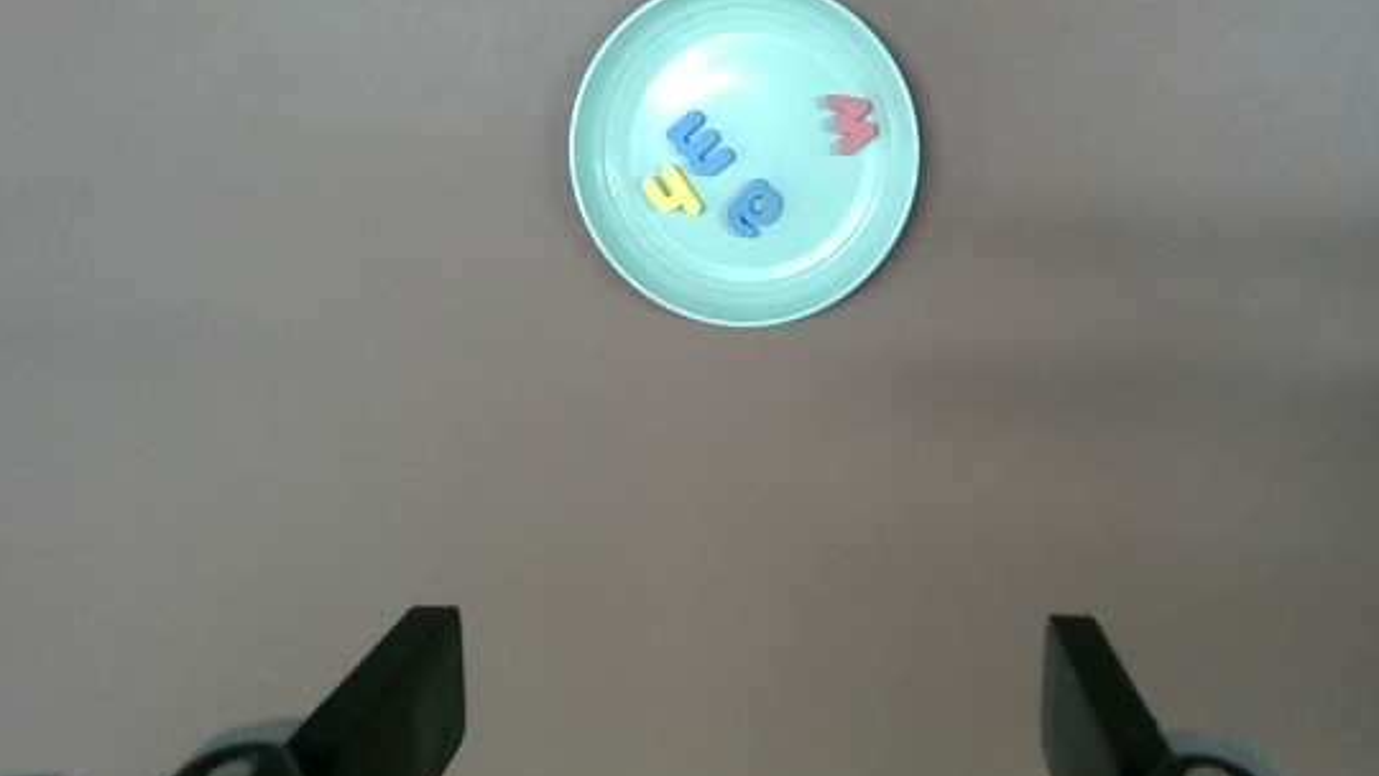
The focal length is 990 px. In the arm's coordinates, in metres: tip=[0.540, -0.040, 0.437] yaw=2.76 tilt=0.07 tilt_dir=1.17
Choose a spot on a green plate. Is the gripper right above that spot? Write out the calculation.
Green plate: pixel (629, 218)
Spot straight below the gripper: (801, 279)
Error right in the image ~ -0.101 m
Error up in the image ~ 0.038 m
Image right, in the arm's axes = (cos(yaw), sin(yaw)) = (cos(2.76), sin(2.76)) = (-0.928, 0.372)
Image up, in the arm's axes = (-sin(yaw), cos(yaw)) = (-0.372, -0.928)
Move = error right * image right + error up * image up = -0.101 * (-0.928, 0.372) + 0.038 * (-0.372, -0.928) = (0.080, -0.073) m
Target = tip + move = (0.540, -0.040) + (0.080, -0.073) = (0.620, -0.113) m
Distance to move = sqrt(0.080**2 + (-0.073)**2) = 0.108 m
Lined up (within 0.02 m)? 0.108 >= 0.02, so no
